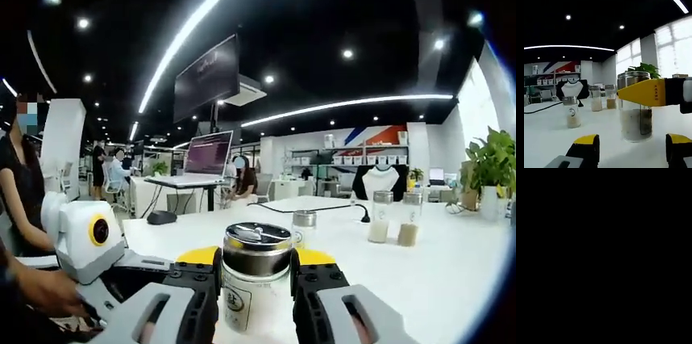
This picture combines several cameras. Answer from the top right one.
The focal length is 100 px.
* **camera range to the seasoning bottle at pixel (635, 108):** 0.102 m.
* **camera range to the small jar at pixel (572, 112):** 0.257 m.
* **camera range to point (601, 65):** 5.950 m.
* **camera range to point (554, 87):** 4.402 m.
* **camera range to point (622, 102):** 0.109 m.
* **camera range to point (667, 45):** 2.232 m.
